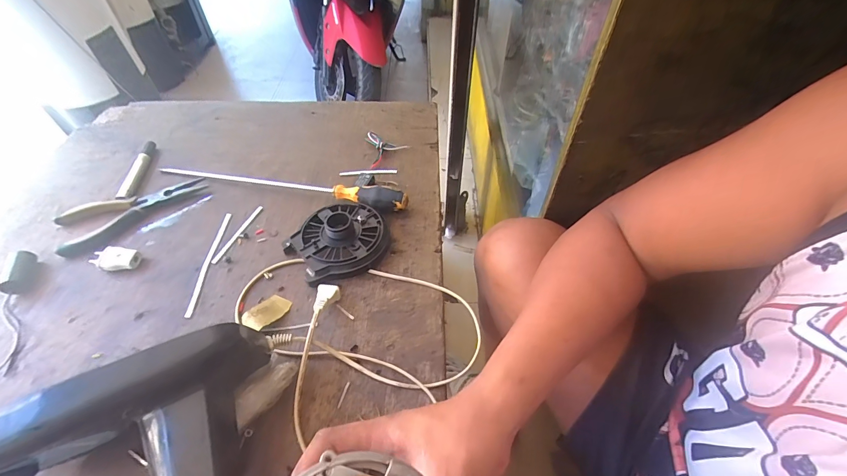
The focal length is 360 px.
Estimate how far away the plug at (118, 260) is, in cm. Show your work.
Edges: (89, 259), (142, 259)
Actual size across the line of sight ≈ 6.6 cm
Apparent size = 142 - 89 = 53 px
Depth = focal length * actual size / apparent size = 360 * 6.6 / 53 = 44.8 cm
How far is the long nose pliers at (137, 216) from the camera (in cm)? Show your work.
Edges: (61, 256), (198, 179)
Actual size across the line of sight ≈ 22.0 cm
Apparent size = sqrt((198 - 61)^2 + (256 - 179)^2) = 157 px
Depth = focal length * actual size / apparent size = 360 * 22.0 / 157 = 50.4 cm
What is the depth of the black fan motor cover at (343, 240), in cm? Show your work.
Edges: (285, 253), (374, 209)
Actual size across the line of sight ≈ 12.7 cm
Apparent size = sqrt((374 - 285)^2 + (253 - 209)^2) = 99 px
Depth = focal length * actual size / apparent size = 360 * 12.7 / 99 = 46.2 cm
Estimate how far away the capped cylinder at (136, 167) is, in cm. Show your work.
Edges: (154, 142), (122, 199)
Actual size across the line of sight ≈ 10.3 cm
Apparent size = sqrt((154 - 122)^2 + (199 - 142)^2) = 65 px
Depth = focal length * actual size / apparent size = 360 * 10.3 / 65 = 57.0 cm
